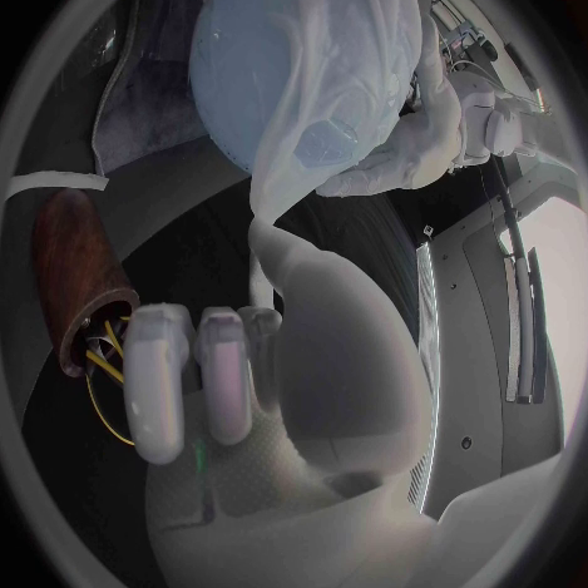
Depth comparison of the spot at <156, 198> and the spot at <383, 241>: the farther is the spot at <383, 241>.
The estimated depth of the spot at <199, 152> from the camera is 18.4 centimetres.
The z-distance from the camera to the spot at <428, 362> is 125.9 centimetres.
